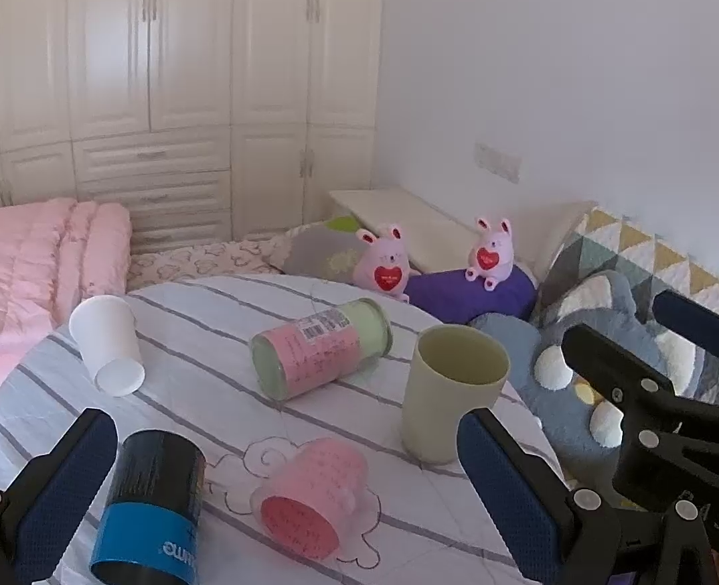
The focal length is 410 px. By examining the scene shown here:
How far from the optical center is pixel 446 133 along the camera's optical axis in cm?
166.6

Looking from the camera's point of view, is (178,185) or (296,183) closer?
(178,185)

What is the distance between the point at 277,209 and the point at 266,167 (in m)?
0.244

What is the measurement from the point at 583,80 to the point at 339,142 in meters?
1.395

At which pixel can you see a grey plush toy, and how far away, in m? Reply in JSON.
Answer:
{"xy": [571, 421], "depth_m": 0.729}

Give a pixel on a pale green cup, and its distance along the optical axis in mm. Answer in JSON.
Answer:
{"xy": [451, 392], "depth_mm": 285}

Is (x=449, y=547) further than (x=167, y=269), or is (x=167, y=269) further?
(x=167, y=269)

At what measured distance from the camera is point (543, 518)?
0.229 feet

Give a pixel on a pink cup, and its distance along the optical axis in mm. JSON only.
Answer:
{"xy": [314, 496], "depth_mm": 232}

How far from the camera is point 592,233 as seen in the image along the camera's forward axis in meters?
0.928

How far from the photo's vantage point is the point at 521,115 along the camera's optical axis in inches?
50.51

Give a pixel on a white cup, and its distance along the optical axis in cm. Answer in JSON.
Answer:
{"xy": [110, 343], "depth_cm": 32.8}

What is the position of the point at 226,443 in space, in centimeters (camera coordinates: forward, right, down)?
(32.2, -11.0, 13.0)

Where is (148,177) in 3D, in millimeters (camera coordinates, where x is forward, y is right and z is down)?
(1774, -1012, -575)

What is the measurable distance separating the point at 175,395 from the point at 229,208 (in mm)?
1838

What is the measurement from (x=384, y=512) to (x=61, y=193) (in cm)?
206.9

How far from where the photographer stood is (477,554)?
25.6 cm

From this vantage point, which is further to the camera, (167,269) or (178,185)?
(178,185)

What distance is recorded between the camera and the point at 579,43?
3.234 feet

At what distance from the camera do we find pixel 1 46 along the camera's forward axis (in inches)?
43.35

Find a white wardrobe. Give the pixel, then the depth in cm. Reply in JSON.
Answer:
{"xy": [160, 53], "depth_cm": 152.8}

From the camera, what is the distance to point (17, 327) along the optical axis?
25.58 inches
